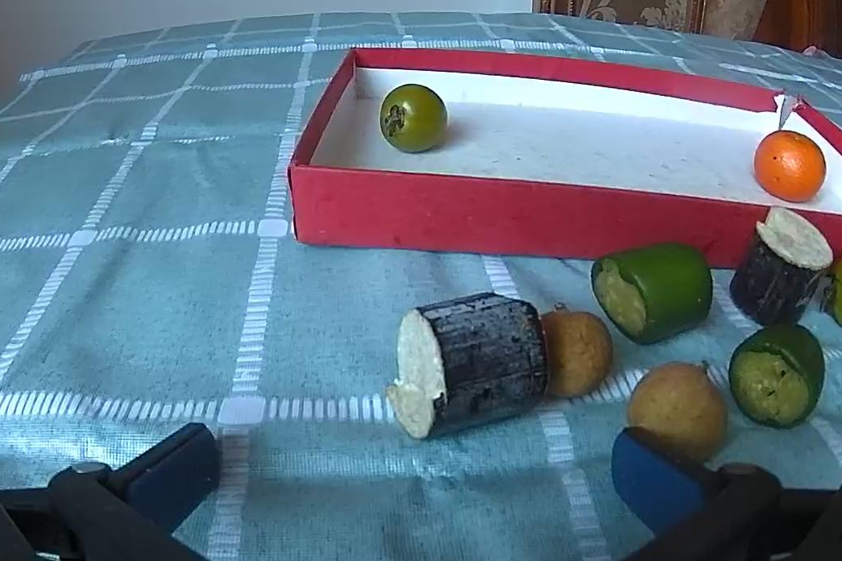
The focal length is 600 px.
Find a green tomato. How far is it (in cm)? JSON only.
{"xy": [414, 118], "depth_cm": 28.8}
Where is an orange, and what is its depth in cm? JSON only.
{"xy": [790, 167], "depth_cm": 27.6}
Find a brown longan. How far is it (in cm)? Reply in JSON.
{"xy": [678, 410], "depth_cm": 14.2}
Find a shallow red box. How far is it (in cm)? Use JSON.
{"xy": [515, 217], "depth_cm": 22.1}
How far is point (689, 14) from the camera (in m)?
0.978
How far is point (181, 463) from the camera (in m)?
0.120
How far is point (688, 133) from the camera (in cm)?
35.8
